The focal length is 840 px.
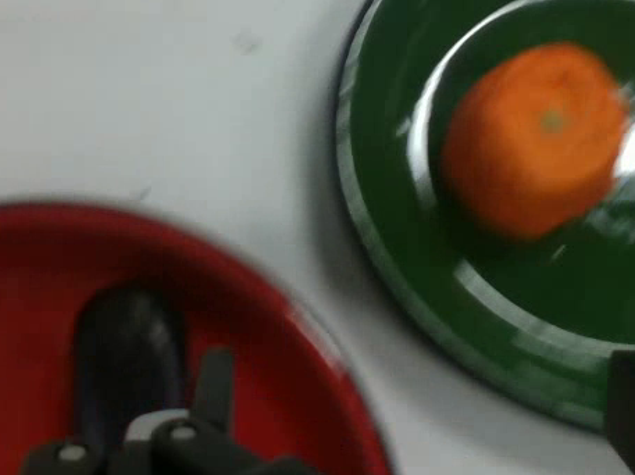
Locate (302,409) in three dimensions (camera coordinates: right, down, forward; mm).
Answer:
(-5, 59, 291)

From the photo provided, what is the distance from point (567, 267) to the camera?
0.325 meters

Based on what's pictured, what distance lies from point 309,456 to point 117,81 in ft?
0.550

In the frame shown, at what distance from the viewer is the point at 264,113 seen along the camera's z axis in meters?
0.338

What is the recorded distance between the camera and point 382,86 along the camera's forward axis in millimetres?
323

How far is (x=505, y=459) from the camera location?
0.310 metres

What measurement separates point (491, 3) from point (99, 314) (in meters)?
0.199

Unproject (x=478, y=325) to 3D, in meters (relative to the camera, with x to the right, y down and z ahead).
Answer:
(0.058, 0.032, 0.309)

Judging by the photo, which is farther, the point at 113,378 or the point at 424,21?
the point at 424,21

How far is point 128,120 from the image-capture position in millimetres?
337

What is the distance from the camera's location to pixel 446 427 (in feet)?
1.023

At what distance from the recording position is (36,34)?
34.4 cm

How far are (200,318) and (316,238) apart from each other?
58mm

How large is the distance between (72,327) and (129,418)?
4.0 cm

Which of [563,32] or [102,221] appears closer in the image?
[102,221]

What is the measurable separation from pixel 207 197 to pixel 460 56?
0.382 feet

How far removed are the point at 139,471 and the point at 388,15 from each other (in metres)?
0.238

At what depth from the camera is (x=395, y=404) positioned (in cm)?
31.3

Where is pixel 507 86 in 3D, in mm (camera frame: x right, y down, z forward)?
(65, -51, 290)

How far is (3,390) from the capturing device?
0.306 m

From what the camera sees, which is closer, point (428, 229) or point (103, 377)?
point (103, 377)
